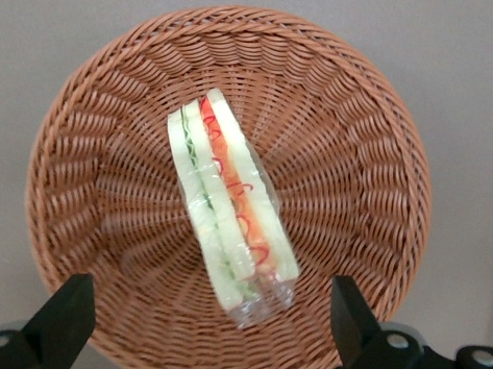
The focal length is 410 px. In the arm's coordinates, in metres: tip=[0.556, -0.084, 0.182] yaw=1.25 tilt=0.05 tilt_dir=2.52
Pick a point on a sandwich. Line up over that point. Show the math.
Sandwich: pixel (227, 201)
Going straight down, the gripper lands at: (222, 228)
Offset right in the image ≈ 0.003 m
Offset up in the image ≈ 0.013 m
Image right, in the arm's axes = (cos(yaw), sin(yaw)) = (cos(1.25), sin(1.25)) = (0.315, 0.949)
Image up, in the arm's axes = (-sin(yaw), cos(yaw)) = (-0.949, 0.315)
Move = offset right * image right + offset up * image up = 0.003 * (0.315, 0.949) + 0.013 * (-0.949, 0.315) = (-0.011, 0.007) m
New position = tip + move = (0.556, -0.084) + (-0.011, 0.007) = (0.545, -0.077) m
Length of the move = sqrt((-0.011)^2 + 0.007^2) = 0.013 m
Lined up to begin with (within 0.02 m)? 0.013 < 0.02, so yes
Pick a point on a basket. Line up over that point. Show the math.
Basket: pixel (106, 104)
Going straight down, the gripper lands at: (222, 228)
Offset right in the image ≈ -0.086 m
Offset up in the image ≈ 0.072 m
Image right, in the arm's axes = (cos(yaw), sin(yaw)) = (cos(1.25), sin(1.25)) = (0.315, 0.949)
Image up, in the arm's axes = (-sin(yaw), cos(yaw)) = (-0.949, 0.315)
Move = offset right * image right + offset up * image up = -0.086 * (0.315, 0.949) + 0.072 * (-0.949, 0.315) = (-0.095, -0.059) m
New position = tip + move = (0.556, -0.084) + (-0.095, -0.059) = (0.461, -0.143) m
Length of the move = sqrt((-0.095)^2 + (-0.059)^2) = 0.112 m
Lined up to begin with (within 0.02 m)? 0.112 >= 0.02, so no
